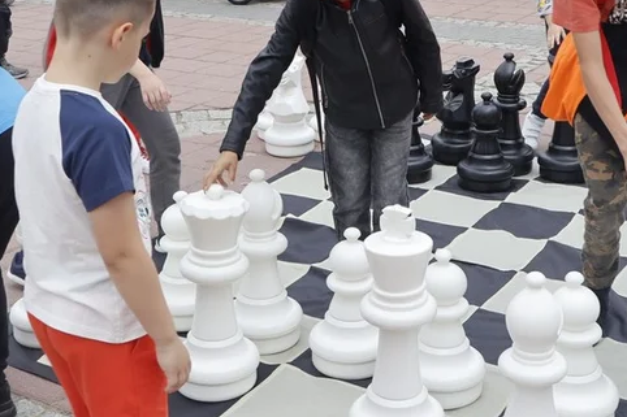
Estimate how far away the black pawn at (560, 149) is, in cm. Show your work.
Edges: (557, 122), (569, 184)
Real size ≈ 27.4 cm
Apparent size = √((569 - 557)² + (184 - 122)²) = 63 px
Focal length ≈ 1060 px
Distance = focal length × real size / apparent size = 1060 × 27.4 / 63 = 461.0 cm
